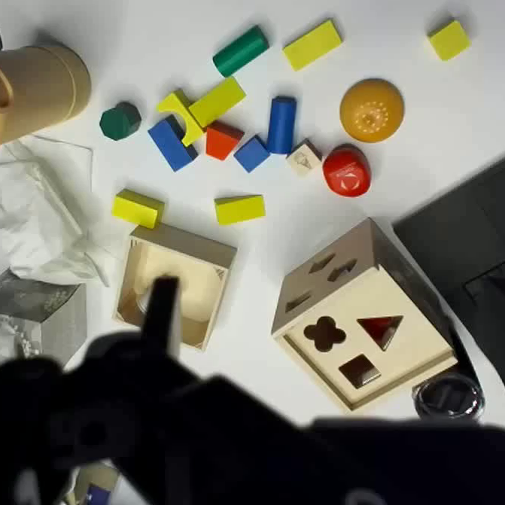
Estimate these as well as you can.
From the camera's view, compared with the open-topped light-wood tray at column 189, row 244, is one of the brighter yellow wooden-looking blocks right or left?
right
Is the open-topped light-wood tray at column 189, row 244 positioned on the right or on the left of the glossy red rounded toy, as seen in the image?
left
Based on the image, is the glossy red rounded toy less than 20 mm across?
nope
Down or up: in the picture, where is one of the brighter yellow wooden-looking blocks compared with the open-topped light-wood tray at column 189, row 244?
up
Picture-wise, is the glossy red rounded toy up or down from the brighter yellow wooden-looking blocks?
down
